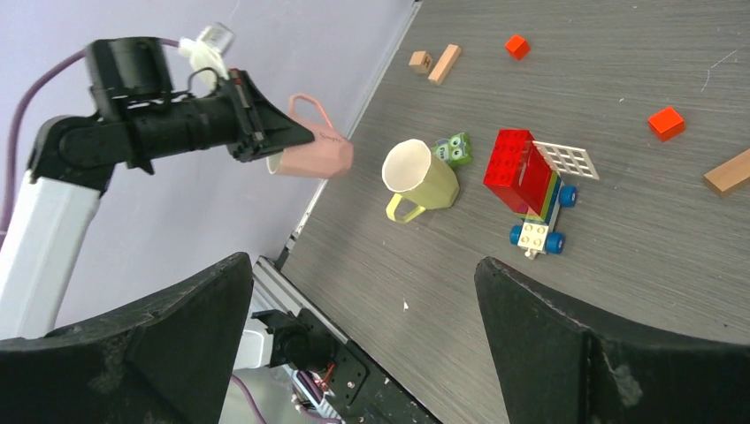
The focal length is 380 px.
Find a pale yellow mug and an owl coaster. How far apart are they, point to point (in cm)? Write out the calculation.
Pale yellow mug: pixel (417, 176), depth ≈ 57.2 cm
Owl coaster: pixel (451, 150), depth ≈ 62.3 cm
Gap in the image plane ≈ 7.7 cm
Depth gap = 62.3 - 57.2 = 5.1 cm
Total distance = √(gap in the image plane² + depth gap²) = √(7.7² + 5.1²) = 9.2 cm
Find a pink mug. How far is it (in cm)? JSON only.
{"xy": [318, 159], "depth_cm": 54.4}
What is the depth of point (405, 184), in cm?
56.9
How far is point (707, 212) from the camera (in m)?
0.407
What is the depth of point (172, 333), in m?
0.089
